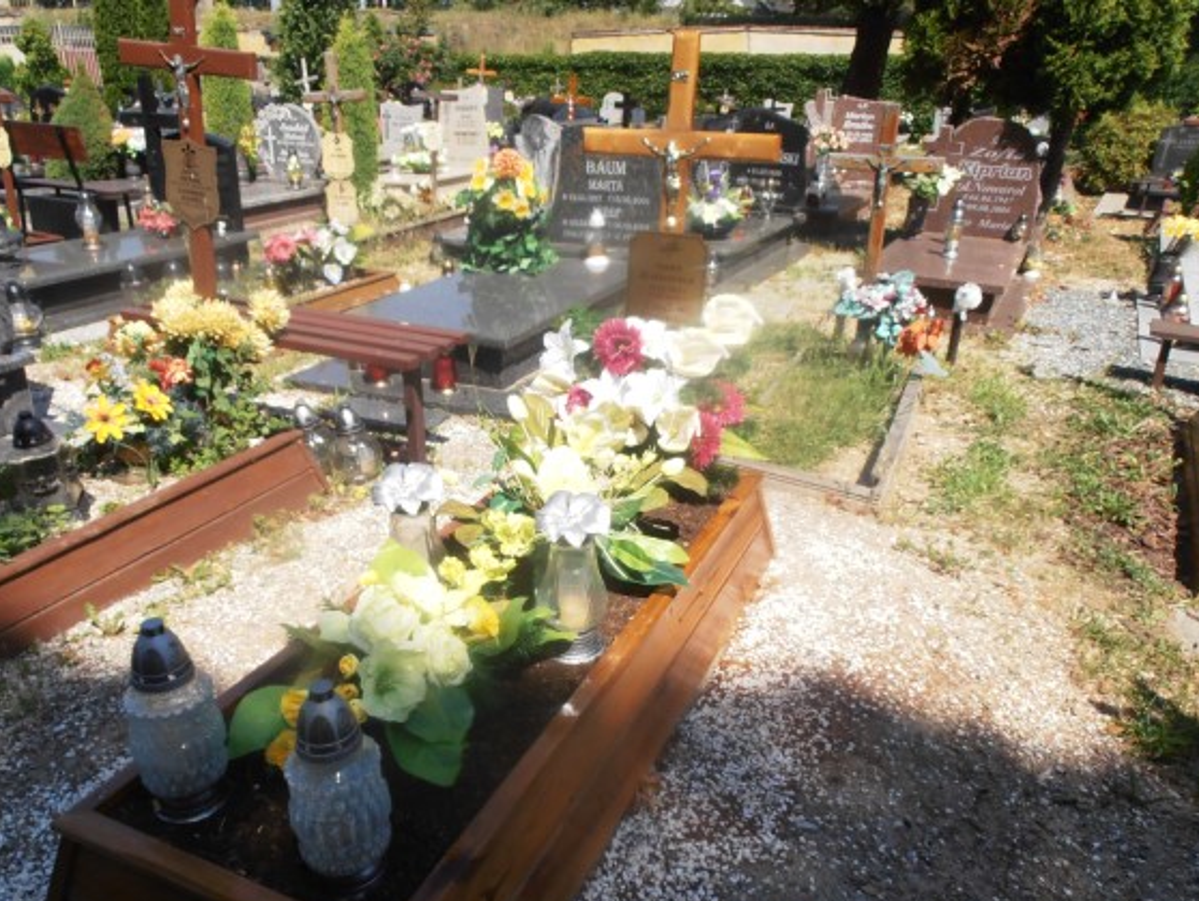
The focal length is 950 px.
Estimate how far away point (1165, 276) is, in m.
5.625
